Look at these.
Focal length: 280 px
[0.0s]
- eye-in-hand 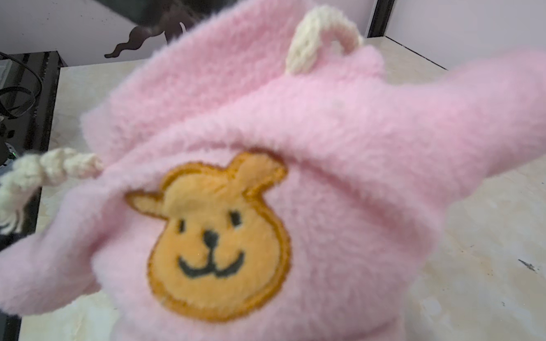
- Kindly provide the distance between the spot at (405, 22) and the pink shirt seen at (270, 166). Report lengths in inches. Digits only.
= 31.3
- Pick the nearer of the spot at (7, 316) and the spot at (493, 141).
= spot at (493, 141)
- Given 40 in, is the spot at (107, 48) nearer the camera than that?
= yes
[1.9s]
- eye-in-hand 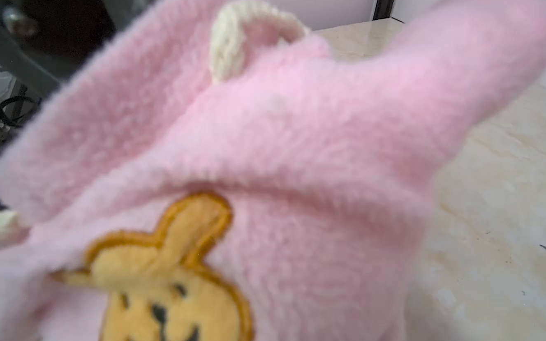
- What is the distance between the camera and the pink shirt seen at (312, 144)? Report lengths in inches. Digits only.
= 1.9
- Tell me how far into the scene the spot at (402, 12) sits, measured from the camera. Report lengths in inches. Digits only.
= 27.5
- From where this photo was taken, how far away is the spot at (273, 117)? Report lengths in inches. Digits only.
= 1.9
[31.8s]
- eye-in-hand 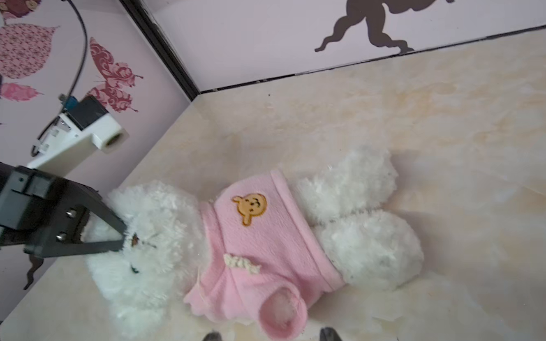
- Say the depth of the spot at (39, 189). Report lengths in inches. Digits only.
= 8.8
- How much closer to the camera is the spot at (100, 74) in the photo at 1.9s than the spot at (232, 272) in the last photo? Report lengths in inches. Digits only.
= 7.8
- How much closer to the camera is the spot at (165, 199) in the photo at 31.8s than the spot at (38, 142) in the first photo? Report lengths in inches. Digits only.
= 2.0
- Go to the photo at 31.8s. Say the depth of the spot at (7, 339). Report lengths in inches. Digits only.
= 19.1
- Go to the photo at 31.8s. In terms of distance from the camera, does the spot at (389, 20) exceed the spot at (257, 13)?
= no
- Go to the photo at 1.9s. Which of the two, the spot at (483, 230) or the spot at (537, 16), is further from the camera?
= spot at (483, 230)
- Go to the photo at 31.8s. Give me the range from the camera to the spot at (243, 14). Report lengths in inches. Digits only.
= 25.6
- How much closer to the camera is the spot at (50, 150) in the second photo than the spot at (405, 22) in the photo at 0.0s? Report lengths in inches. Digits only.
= 25.6
